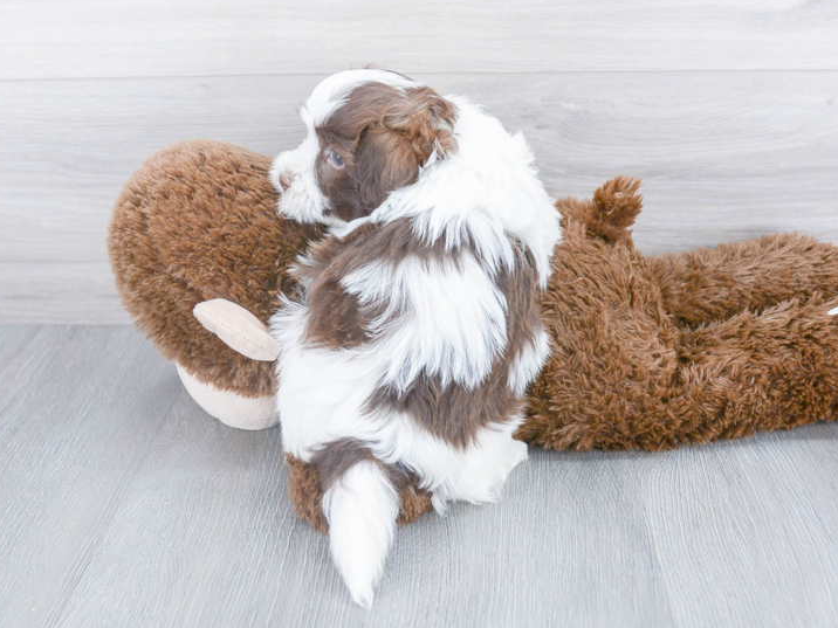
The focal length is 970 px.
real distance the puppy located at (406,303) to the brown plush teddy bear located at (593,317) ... 14.0 centimeters
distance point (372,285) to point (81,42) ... 29.9 centimeters
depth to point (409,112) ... 49.4 centimeters
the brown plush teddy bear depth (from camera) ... 58.3 centimeters
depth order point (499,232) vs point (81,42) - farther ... point (81,42)
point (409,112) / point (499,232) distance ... 7.7 centimeters
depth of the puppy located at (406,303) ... 49.5 centimeters
